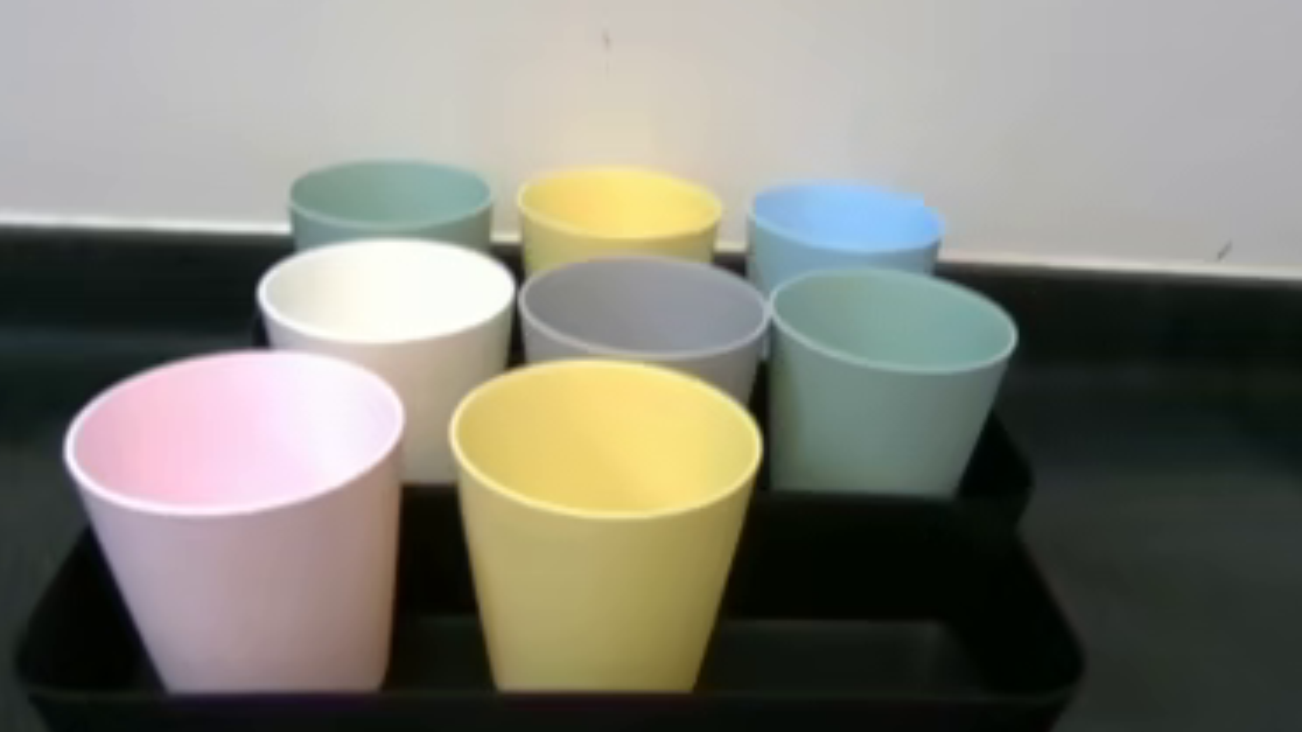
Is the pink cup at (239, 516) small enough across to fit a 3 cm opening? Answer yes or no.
No.
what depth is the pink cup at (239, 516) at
234 mm.
